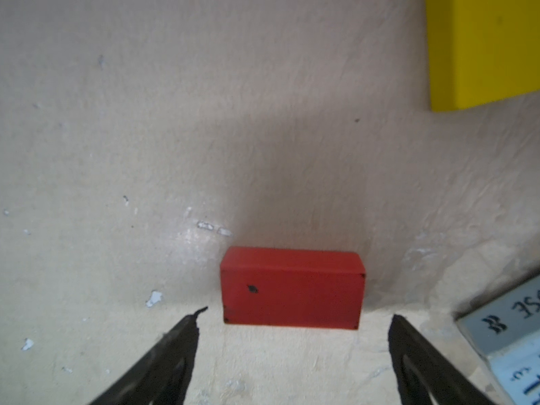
<question>Using the yellow block at pixel x=489, y=38 as the anchor, say whether the red block at pixel x=280, y=286 is right or left of it in the image.</question>
<answer>Left</answer>
<question>Which way, up or down in the image, would the red block at pixel x=280, y=286 have to slide to end up at the yellow block at pixel x=489, y=38?</question>
<answer>Up</answer>
